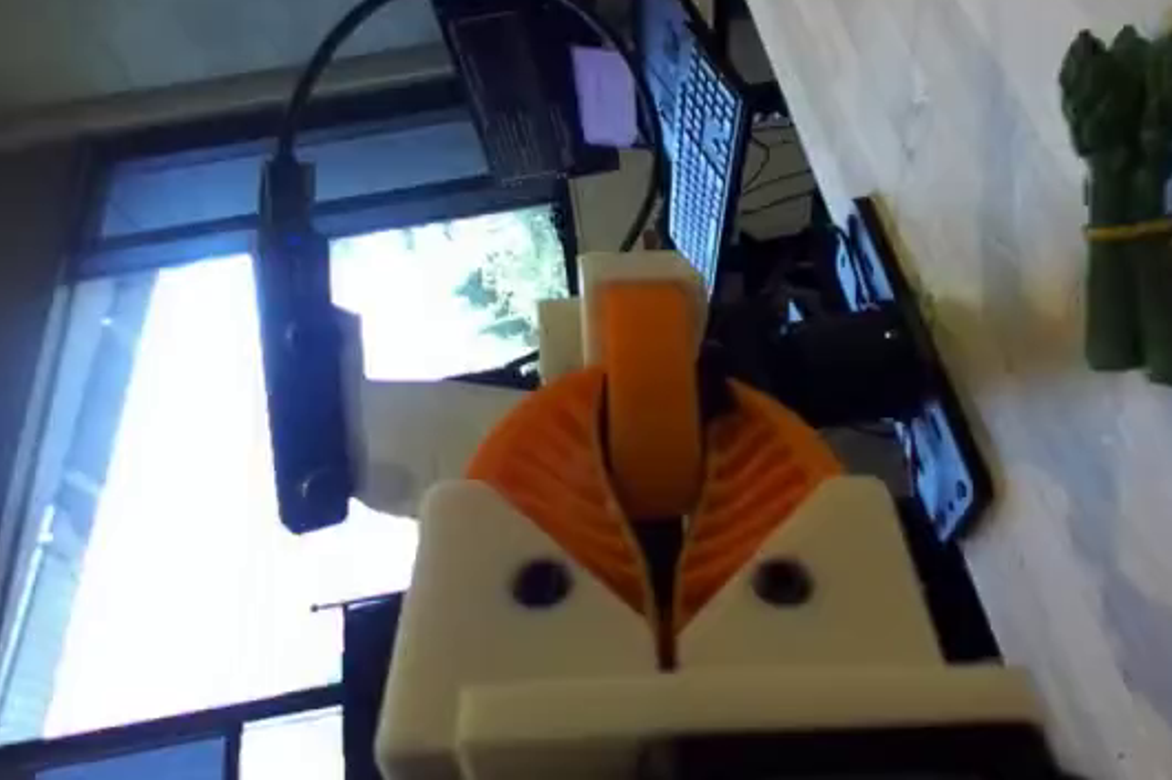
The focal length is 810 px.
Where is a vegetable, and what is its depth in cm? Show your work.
Pixel: (1135, 206)
Edge pixels: (1135, 30), (1167, 384)
Size in pixels = √((1167 - 1135)² + (384 - 30)²) = 355 px
Physical size ≈ 10.0 cm
Distance from the camera = focal length × physical size / size in pixels = 810 × 10.0 / 355 = 22.8 cm
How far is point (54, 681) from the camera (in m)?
2.442
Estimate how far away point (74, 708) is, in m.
2.420
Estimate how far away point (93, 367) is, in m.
2.727
